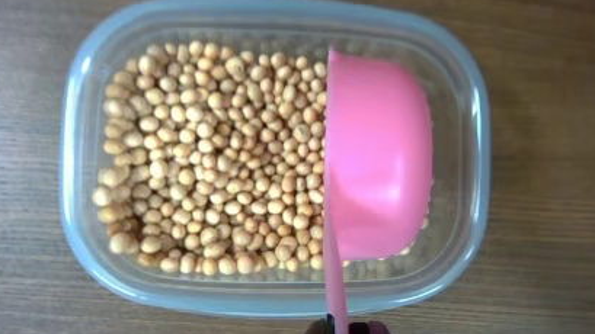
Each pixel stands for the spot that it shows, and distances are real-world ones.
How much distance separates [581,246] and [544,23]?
5.09 inches

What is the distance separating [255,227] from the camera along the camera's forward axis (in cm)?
19.6

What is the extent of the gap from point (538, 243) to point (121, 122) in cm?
22.0

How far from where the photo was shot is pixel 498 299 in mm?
249

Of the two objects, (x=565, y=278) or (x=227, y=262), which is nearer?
(x=227, y=262)

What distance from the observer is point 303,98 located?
0.211 m

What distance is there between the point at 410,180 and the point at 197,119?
96 mm

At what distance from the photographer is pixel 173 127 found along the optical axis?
19.2cm

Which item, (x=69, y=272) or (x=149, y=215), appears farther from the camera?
(x=69, y=272)

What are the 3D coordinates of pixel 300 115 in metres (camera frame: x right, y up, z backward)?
(0.002, 0.023, -0.209)

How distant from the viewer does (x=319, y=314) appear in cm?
18.2

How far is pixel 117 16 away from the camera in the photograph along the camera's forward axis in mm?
179

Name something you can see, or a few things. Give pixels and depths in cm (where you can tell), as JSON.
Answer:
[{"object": "clear tub", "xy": [85, 100]}, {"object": "pink scoop", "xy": [380, 160], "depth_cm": 13.1}, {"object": "beans", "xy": [210, 160], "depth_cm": 19.0}]

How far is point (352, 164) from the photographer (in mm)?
131

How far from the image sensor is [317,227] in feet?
0.666

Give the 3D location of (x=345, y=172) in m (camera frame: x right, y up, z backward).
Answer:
(0.014, -0.001, -0.131)

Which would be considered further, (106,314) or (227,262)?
(106,314)

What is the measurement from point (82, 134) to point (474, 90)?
14.7 centimetres
